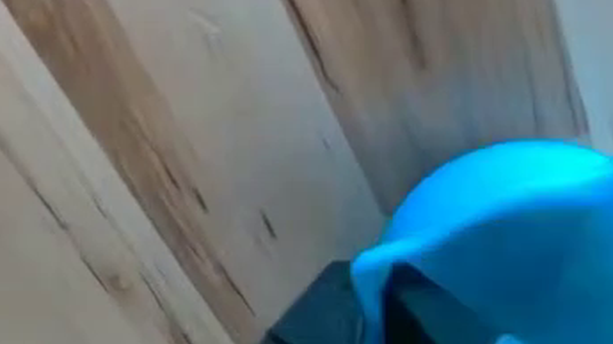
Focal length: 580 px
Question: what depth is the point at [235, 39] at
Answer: In camera coordinates, the point at [235, 39] has a depth of 105 mm.

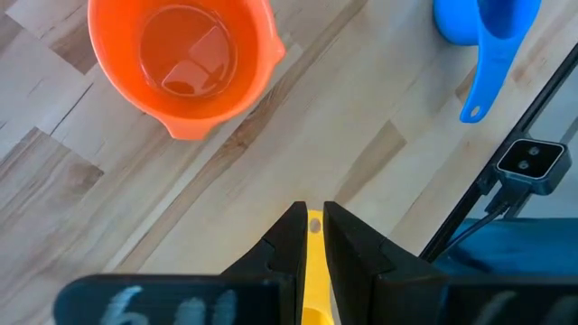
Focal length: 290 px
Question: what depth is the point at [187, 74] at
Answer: In camera coordinates, the point at [187, 74] has a depth of 187 mm.

